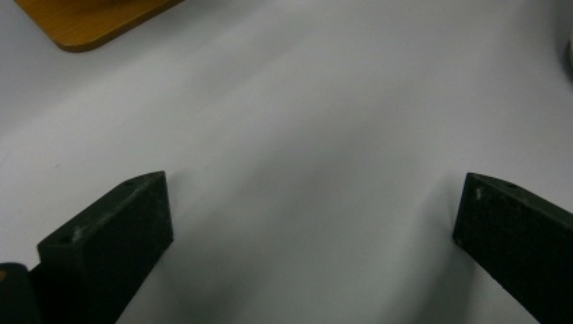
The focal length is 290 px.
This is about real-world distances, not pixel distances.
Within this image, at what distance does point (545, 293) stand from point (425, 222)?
0.04 meters

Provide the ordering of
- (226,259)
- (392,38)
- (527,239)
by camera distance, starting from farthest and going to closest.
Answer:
(392,38), (226,259), (527,239)

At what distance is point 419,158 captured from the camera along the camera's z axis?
0.365ft

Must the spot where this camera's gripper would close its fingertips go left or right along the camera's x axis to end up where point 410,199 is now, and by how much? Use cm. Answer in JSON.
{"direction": "right", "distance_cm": 3.4}

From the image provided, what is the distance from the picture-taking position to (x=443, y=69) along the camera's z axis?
0.13m

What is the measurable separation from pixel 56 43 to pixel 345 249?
0.16m

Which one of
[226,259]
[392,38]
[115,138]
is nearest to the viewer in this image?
[226,259]

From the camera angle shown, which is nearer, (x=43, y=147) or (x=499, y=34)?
(x=43, y=147)

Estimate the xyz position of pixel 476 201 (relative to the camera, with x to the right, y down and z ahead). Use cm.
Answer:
(5.1, 1.1, 7.9)

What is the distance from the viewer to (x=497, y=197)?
0.236ft

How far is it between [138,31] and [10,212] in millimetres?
94

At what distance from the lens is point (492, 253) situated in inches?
2.93

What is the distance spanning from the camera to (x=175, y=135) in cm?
11.5

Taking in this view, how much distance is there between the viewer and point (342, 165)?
0.361ft

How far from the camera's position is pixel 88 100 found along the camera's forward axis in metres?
0.12

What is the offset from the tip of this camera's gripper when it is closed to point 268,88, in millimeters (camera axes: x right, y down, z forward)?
(-18, -39, 13)

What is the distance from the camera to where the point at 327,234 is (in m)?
0.10

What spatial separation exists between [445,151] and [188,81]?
110 mm

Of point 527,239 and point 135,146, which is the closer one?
point 527,239

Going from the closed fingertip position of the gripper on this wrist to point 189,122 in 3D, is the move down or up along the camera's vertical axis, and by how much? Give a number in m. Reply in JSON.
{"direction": "up", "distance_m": 0.024}

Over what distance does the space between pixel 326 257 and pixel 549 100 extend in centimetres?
11.8

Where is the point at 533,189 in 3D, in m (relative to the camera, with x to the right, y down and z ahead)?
(0.090, 0.010, 0.106)

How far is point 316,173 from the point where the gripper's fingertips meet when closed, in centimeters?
0.6

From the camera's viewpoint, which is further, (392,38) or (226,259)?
(392,38)

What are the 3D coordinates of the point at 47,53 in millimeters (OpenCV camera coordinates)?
(-111, -51, 135)

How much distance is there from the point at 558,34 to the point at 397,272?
147mm

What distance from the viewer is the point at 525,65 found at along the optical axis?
0.438ft
